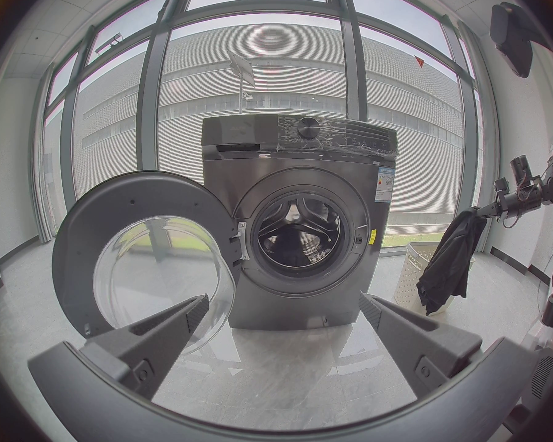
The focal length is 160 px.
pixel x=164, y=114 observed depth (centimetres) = 91
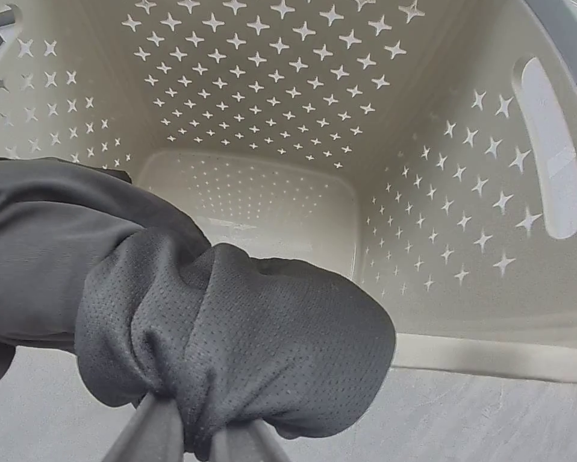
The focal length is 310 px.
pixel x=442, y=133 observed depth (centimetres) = 27
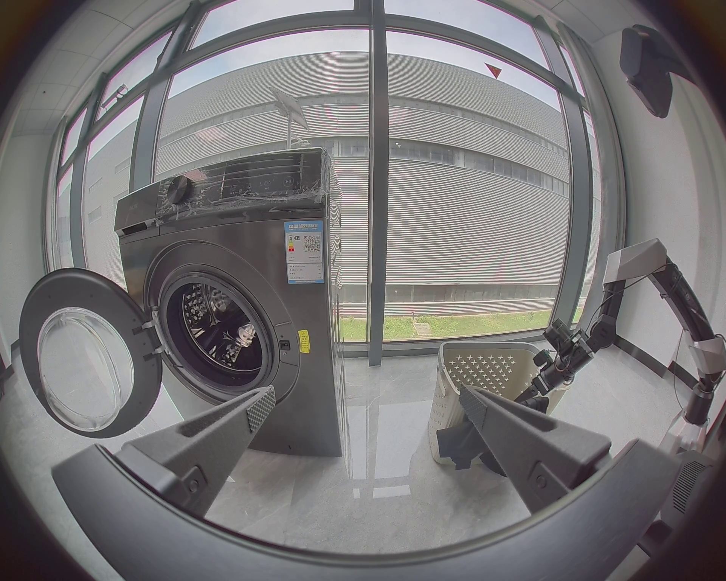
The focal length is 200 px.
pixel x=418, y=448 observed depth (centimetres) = 57
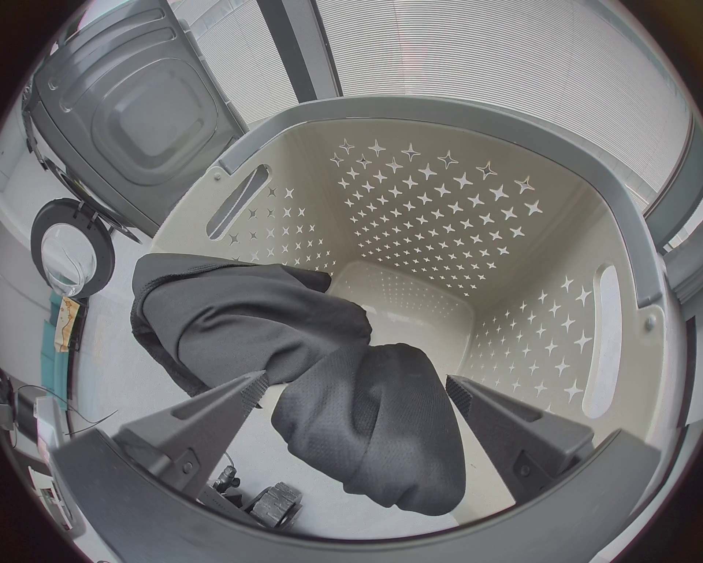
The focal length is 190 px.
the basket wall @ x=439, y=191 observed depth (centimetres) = 21
